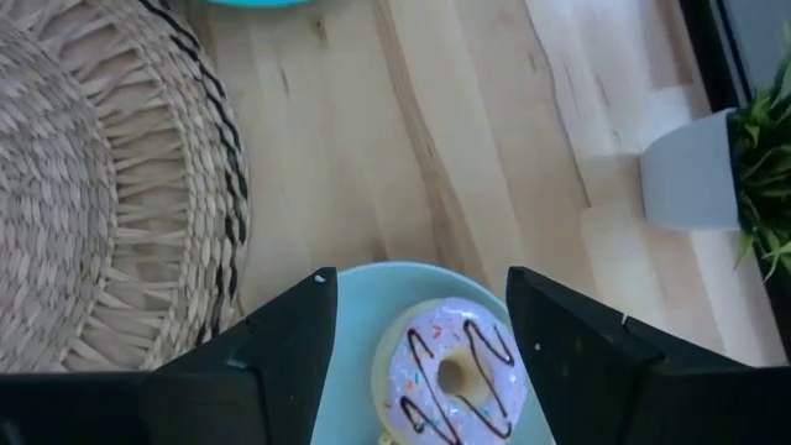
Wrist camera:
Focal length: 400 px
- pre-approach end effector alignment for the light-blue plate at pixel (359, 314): 30 millimetres left, 72 millimetres down
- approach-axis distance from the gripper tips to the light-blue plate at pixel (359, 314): 96 millimetres
